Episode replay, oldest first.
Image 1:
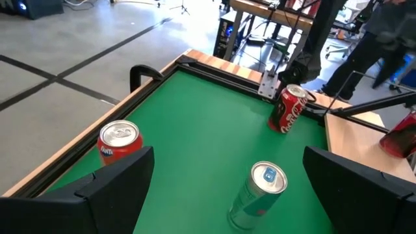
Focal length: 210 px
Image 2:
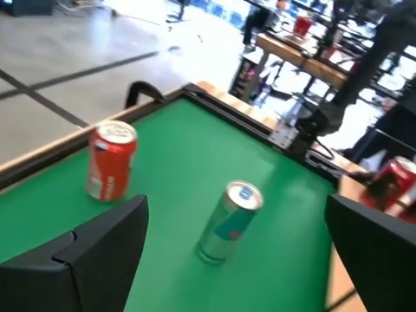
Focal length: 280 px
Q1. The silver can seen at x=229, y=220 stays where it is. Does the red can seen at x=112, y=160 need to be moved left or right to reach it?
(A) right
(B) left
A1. A

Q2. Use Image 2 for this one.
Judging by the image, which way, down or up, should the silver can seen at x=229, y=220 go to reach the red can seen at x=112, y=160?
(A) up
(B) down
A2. A

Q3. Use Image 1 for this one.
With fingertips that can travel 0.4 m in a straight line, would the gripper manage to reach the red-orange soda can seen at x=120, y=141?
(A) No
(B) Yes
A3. B

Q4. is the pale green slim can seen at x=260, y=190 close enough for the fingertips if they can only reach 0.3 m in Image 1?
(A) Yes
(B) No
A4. A

